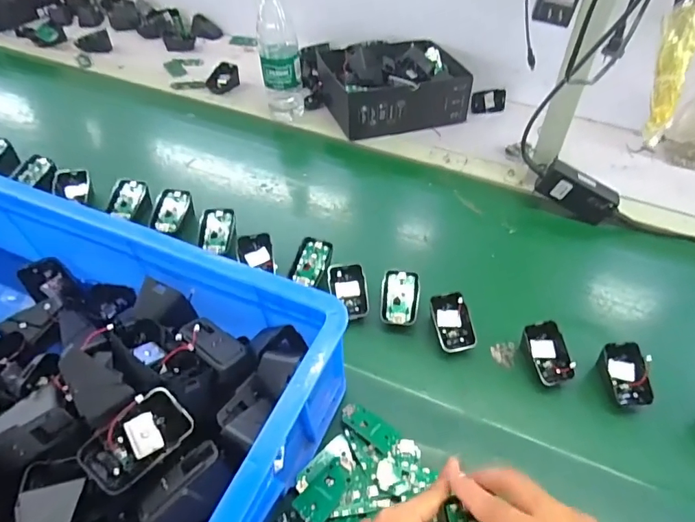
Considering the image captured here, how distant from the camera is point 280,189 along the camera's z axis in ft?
2.45

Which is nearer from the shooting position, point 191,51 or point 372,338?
point 372,338

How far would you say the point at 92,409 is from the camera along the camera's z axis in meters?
0.39

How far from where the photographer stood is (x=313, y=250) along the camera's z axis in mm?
609

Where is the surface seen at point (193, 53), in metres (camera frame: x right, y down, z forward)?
(-0.345, -0.469, 1.074)

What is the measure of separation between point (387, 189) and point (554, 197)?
25.8cm

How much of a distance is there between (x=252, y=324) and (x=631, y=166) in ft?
2.30

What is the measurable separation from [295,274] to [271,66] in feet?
1.33

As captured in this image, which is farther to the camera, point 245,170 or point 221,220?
point 245,170

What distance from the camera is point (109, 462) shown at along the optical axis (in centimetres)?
35.3

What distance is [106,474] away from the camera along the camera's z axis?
0.35 metres

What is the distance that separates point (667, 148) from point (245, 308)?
2.665 feet

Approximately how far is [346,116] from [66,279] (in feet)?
1.58

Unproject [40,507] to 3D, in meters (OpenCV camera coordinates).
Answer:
(-0.207, 0.167, 0.332)

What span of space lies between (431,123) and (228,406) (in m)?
0.62

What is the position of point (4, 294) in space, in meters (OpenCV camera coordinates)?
(-0.418, 0.041, 0.604)

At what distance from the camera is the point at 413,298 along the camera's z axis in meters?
0.55

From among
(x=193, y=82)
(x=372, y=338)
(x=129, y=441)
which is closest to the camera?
(x=129, y=441)

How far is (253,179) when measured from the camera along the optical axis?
0.76 m

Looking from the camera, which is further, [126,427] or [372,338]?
[372,338]

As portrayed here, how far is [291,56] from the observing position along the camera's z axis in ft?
2.61

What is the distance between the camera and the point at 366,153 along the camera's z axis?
0.80 metres

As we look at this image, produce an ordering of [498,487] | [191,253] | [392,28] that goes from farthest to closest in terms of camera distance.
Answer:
[392,28] > [191,253] > [498,487]
